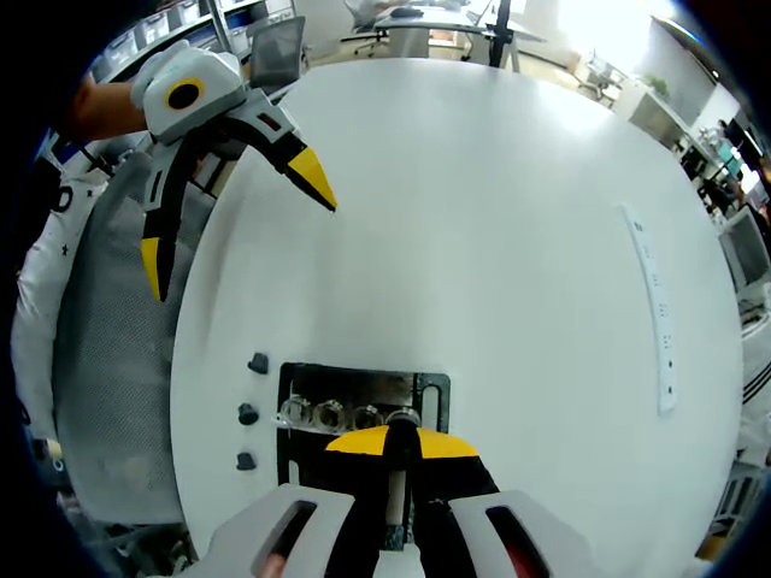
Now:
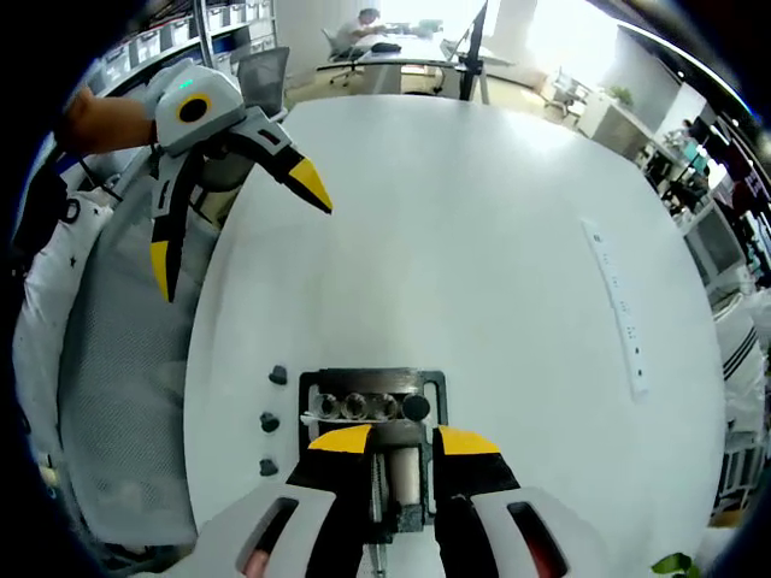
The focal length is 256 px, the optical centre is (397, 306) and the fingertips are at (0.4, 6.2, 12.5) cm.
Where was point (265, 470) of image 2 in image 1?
[243, 465]
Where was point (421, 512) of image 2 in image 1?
[403, 528]
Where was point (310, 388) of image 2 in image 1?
[291, 381]
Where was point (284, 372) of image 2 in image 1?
[265, 361]
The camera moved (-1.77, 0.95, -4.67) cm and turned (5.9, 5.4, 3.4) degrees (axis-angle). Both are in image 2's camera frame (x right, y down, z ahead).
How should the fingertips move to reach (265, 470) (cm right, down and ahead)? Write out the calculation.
Match in image 1: (243, 465)
Lens distortion: too large to triangulate
Depth ≈ 17.9 cm
Right of the camera ≈ -12.3 cm
Down from the camera ≈ 15.3 cm
Offset = (right, down, depth) − fingertips = (-12.3, 15.3, 17.9) − (0.4, 6.2, 12.5) = (-12.7, 9.1, 5.4) cm
Between the fingers? no
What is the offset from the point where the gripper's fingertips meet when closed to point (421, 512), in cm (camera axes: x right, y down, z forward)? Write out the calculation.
Match in image 1: (403, 528)
Lens distortion: too large to triangulate
Depth ≈ 16.5 cm
Right of the camera ≈ 2.0 cm
Down from the camera ≈ 17.5 cm
Offset = (right, down, depth) − fingertips = (2.0, 17.5, 16.5) − (0.4, 6.2, 12.5) = (1.6, 11.3, 4.0) cm
Between the fingers? no
